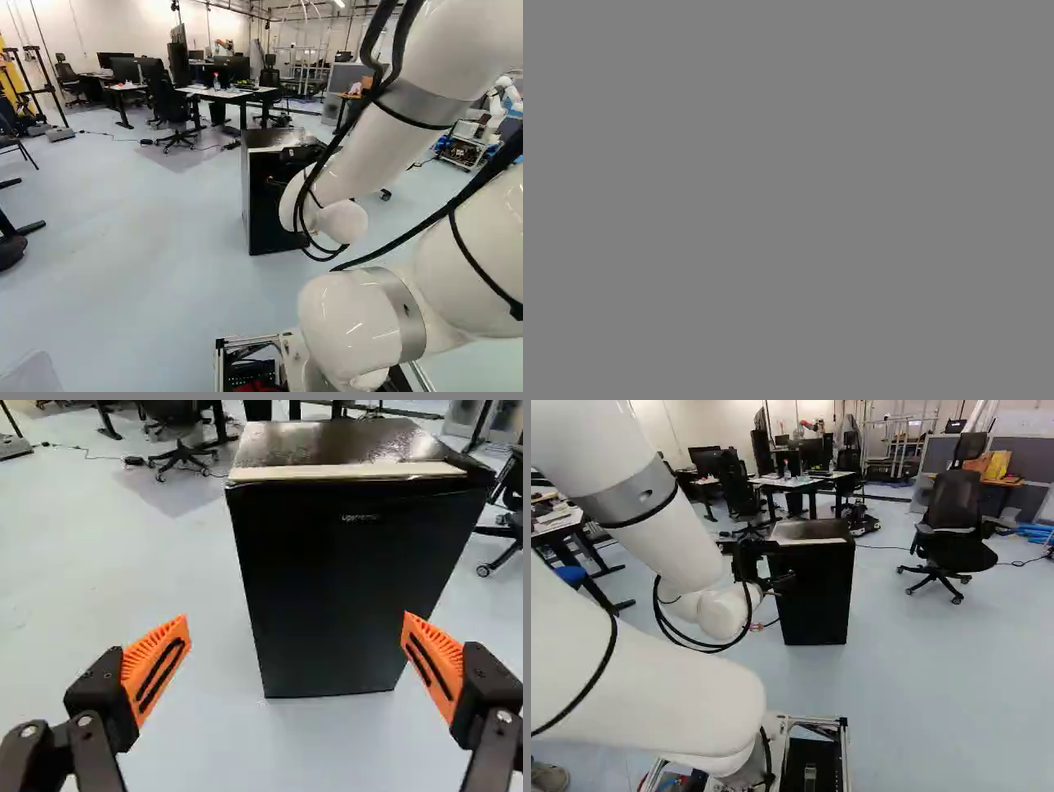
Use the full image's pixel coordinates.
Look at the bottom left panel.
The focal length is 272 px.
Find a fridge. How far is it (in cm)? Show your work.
Position in the image: (337, 579)
Edge pixels: (240, 561), (461, 552)
Span in pixels = √((461 − 240)² + (561 − 552)²) = 221 px
Actual span ≈ 46.1 cm
Depth = focal length × actual span / span in pixels = 272 × 46.1 / 221 = 56.7 cm
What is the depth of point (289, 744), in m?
0.85
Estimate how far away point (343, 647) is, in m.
0.77
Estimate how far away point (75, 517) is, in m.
1.98
